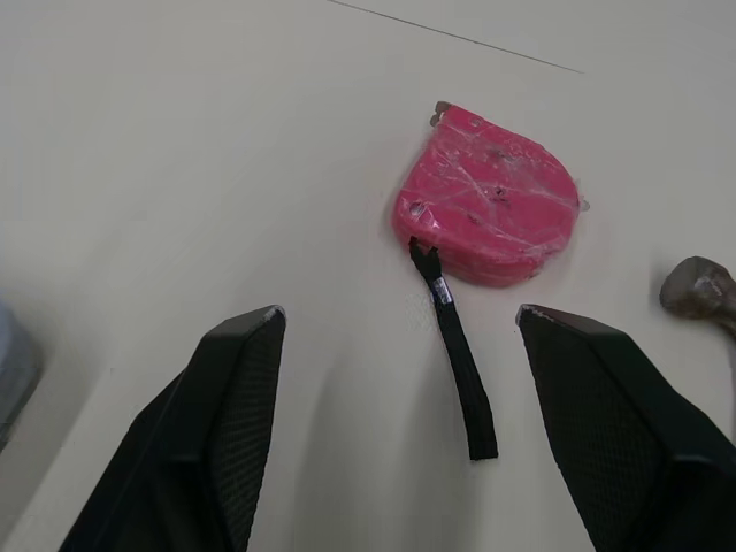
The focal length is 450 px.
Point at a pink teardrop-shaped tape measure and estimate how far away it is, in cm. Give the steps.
Location: (490, 224)
Edges: (413, 166), (565, 246)
Size in the image = sqrt((565 - 413)^2 + (246 - 166)^2) = 172 px
Actual size: about 5.7 cm
Depth = focal length * actual size / size in the image = 450 * 5.7 / 172 = 14.9 cm
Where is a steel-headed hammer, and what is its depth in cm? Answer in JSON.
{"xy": [702, 288], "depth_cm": 14.6}
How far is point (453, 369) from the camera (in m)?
0.135
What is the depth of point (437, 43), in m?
0.219
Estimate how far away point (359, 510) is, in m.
0.115
